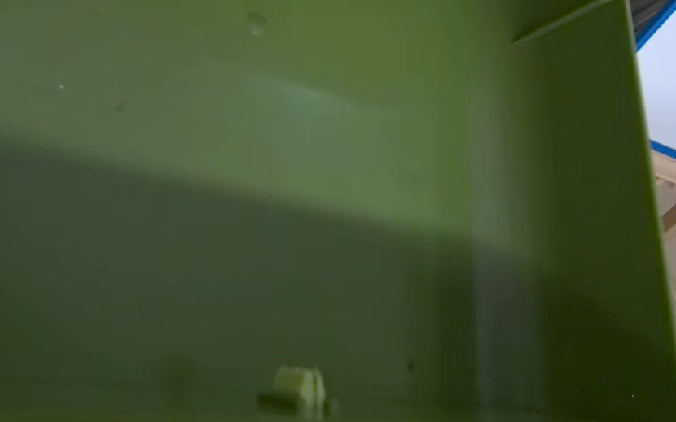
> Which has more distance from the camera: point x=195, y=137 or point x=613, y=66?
point x=613, y=66
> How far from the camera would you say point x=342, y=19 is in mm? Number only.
144
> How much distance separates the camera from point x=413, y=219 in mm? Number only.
147
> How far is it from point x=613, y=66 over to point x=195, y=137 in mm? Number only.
112
